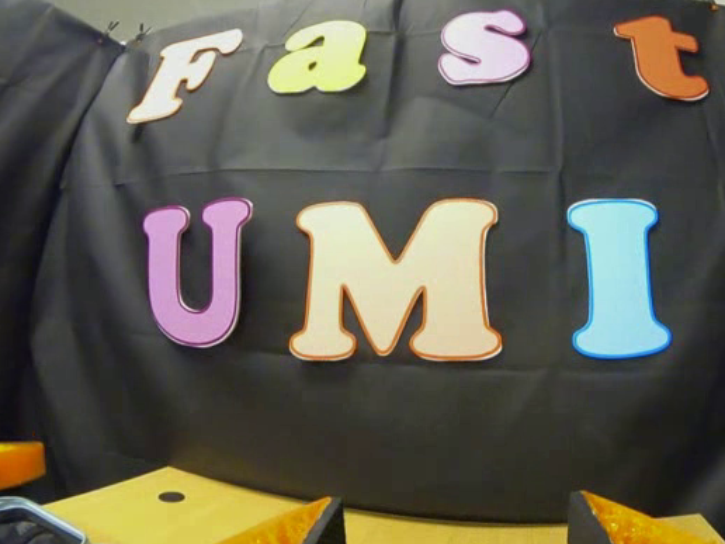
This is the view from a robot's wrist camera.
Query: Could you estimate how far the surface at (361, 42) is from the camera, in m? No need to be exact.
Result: about 0.91 metres
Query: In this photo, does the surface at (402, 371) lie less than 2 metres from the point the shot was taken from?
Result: yes
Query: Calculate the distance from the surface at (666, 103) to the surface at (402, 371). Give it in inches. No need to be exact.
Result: about 31 inches
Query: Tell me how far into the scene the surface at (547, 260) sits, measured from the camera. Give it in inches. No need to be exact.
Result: about 28 inches
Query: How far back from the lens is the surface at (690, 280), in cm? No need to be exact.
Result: about 62 centimetres
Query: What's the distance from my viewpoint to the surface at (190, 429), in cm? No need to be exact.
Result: about 85 centimetres
